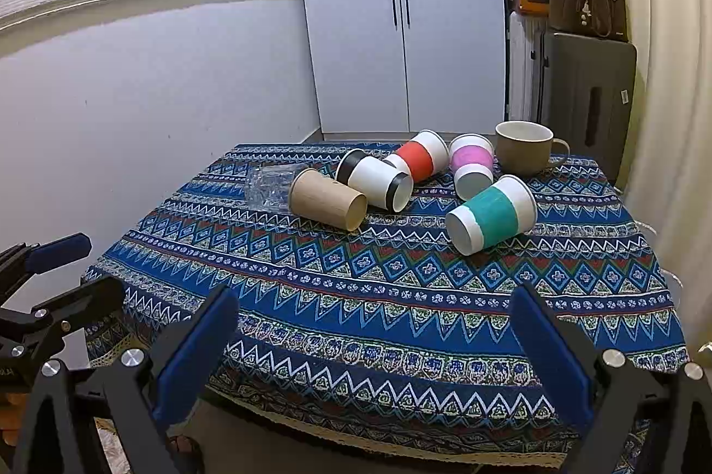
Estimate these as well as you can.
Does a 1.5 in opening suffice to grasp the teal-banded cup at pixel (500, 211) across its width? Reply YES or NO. NO
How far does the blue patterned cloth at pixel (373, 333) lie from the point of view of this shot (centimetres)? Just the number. 28.5
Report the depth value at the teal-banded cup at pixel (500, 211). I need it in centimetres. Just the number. 34.1
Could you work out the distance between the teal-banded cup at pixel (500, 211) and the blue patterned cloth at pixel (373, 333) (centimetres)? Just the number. 18.2
